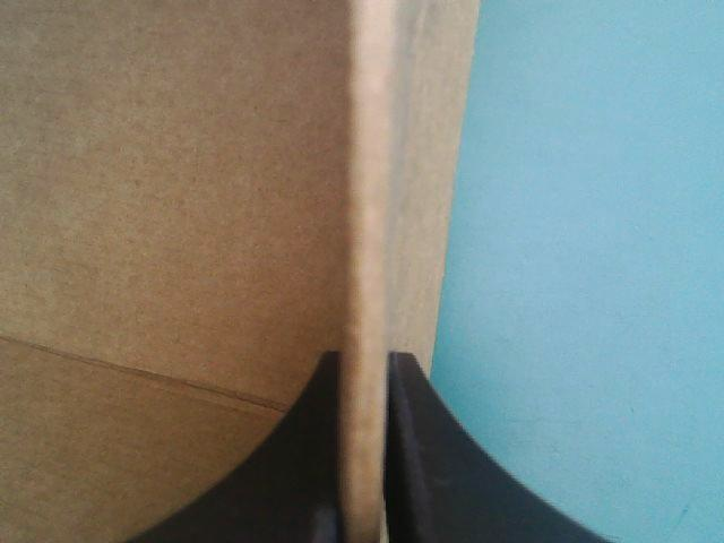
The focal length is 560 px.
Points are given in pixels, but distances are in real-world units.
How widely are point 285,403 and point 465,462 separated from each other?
122 mm

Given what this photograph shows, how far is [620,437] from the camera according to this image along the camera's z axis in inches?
12.03

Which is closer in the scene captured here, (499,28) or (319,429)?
(319,429)

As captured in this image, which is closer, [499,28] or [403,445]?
[403,445]

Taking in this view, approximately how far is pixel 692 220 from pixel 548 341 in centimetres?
10.8

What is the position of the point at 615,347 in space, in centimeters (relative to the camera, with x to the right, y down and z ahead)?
(14.2, 5.7, 31.4)

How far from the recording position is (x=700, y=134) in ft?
1.08

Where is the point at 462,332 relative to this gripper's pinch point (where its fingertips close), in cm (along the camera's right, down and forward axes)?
(5.8, 1.8, 20.3)

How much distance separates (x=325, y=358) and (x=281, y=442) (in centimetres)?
3.3

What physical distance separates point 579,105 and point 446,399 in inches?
7.62

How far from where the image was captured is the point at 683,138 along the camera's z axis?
1.085 feet

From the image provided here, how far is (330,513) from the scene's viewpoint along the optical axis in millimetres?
66

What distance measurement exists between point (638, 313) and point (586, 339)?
32 millimetres

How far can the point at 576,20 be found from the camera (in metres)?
0.35

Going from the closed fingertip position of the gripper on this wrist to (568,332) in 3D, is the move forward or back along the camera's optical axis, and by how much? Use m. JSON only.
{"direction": "forward", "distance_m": 0.196}

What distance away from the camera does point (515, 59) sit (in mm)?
352

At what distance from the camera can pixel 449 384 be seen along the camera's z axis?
321 mm

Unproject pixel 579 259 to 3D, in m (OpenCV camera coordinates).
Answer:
(0.127, 0.008, 0.325)

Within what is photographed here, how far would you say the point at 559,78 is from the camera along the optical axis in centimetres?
34.6

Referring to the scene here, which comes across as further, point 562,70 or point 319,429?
point 562,70

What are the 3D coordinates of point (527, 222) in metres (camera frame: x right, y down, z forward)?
(0.099, -0.014, 0.332)

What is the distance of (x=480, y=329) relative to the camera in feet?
1.07

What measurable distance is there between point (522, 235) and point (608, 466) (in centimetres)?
13.3

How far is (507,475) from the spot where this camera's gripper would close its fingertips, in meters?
0.05

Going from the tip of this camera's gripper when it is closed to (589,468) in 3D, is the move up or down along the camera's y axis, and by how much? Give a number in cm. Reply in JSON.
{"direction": "down", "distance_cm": 8.9}
